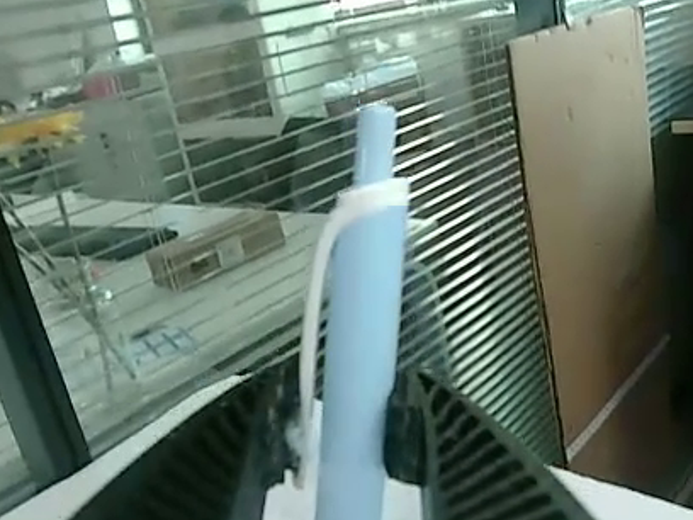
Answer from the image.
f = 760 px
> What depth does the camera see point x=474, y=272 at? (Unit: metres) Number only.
1.37
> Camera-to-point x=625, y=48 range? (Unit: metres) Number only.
1.68
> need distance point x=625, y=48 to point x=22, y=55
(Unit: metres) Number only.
1.32
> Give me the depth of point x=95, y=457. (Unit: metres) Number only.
0.88
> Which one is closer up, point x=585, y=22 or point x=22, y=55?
point x=22, y=55
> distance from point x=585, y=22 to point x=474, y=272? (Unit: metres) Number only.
0.57
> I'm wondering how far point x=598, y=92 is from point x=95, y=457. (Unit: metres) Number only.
1.23
